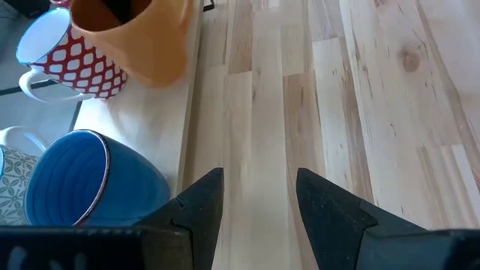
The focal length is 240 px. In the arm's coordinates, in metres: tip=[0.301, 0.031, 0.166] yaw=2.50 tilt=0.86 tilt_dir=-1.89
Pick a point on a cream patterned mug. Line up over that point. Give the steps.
Cream patterned mug: pixel (17, 161)
Spot straight below the gripper: (307, 222)
Gap right in the image: about -0.251 m
Gap up in the image: about 0.050 m
Image right, in the arm's axes = (cos(yaw), sin(yaw)) = (cos(2.50), sin(2.50)) = (-0.801, 0.598)
Image up, in the arm's axes = (-sin(yaw), cos(yaw)) = (-0.598, -0.801)
Move = gap right * image right + gap up * image up = -0.251 * (-0.801, 0.598) + 0.050 * (-0.598, -0.801) = (0.171, -0.190) m
Goal = tip + move = (0.301, 0.031) + (0.171, -0.190) = (0.472, -0.159) m
Length of the move = sqrt(0.171^2 + (-0.190)^2) = 0.256 m
Lined up before moving (within 0.02 m)? 0.256 >= 0.02, so no
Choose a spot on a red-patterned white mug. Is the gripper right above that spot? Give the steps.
Red-patterned white mug: pixel (58, 55)
Spot straight below the gripper: (307, 222)
Gap right in the image: about -0.241 m
Gap up in the image: about 0.174 m
Image right, in the arm's axes = (cos(yaw), sin(yaw)) = (cos(2.50), sin(2.50)) = (-0.801, 0.598)
Image up, in the arm's axes = (-sin(yaw), cos(yaw)) = (-0.598, -0.801)
Move = gap right * image right + gap up * image up = -0.241 * (-0.801, 0.598) + 0.174 * (-0.598, -0.801) = (0.089, -0.283) m
Goal = tip + move = (0.301, 0.031) + (0.089, -0.283) = (0.390, -0.252) m
Length of the move = sqrt(0.089^2 + (-0.283)^2) = 0.297 m
Lined up (within 0.02 m)? 0.297 >= 0.02, so no
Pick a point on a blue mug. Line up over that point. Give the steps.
Blue mug: pixel (84, 186)
Spot straight below the gripper: (307, 222)
Gap right in the image: about -0.201 m
Gap up in the image: about 0.030 m
Image right, in the arm's axes = (cos(yaw), sin(yaw)) = (cos(2.50), sin(2.50)) = (-0.801, 0.598)
Image up, in the arm's axes = (-sin(yaw), cos(yaw)) = (-0.598, -0.801)
Move = gap right * image right + gap up * image up = -0.201 * (-0.801, 0.598) + 0.030 * (-0.598, -0.801) = (0.143, -0.144) m
Goal = tip + move = (0.301, 0.031) + (0.143, -0.144) = (0.444, -0.113) m
Length of the move = sqrt(0.143^2 + (-0.144)^2) = 0.203 m
Lined up before moving (within 0.02 m)? 0.203 >= 0.02, so no
